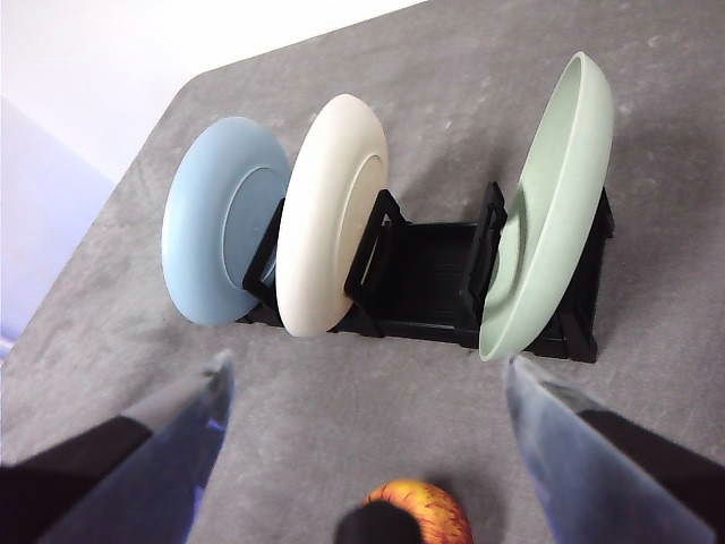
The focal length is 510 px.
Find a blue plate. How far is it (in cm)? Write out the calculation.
Position in the image: (215, 221)
Endpoints: (194, 322), (245, 119)
Apparent size = sqrt((245 - 194)^2 + (322 - 119)^2) = 209 px
Physical size: about 18.4 cm
Distance = focal length * physical size / apparent size = 510 * 18.4 / 209 = 44.9 cm
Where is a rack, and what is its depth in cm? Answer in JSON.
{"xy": [426, 279], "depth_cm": 46.5}
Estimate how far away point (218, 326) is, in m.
0.579
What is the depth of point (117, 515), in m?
0.080
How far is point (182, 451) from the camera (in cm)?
10.1
